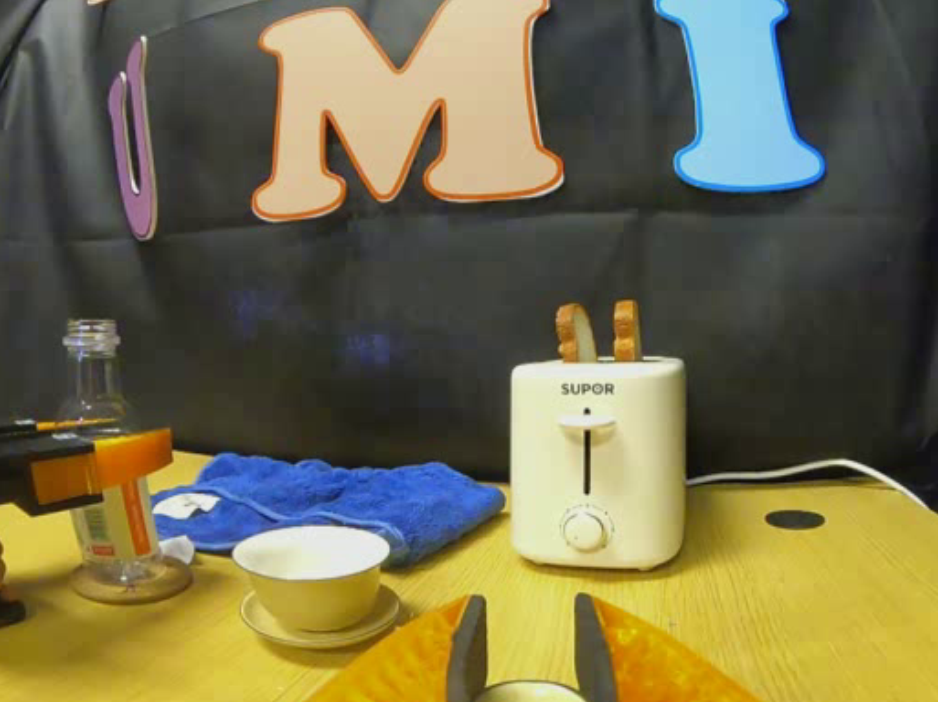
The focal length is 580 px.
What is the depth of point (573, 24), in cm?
59.0
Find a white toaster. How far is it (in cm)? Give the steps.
Position in the image: (596, 410)
Endpoints: (511, 463), (684, 463)
Apparent size = 684 - 511 = 173 px
Physical size ≈ 12.9 cm
Depth = focal length · physical size / apparent size = 580 · 12.9 / 173 = 43.2 cm
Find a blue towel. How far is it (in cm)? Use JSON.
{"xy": [417, 505], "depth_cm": 45.9}
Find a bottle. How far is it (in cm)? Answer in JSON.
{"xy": [117, 538], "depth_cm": 30.3}
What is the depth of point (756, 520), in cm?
50.9
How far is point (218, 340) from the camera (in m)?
0.71
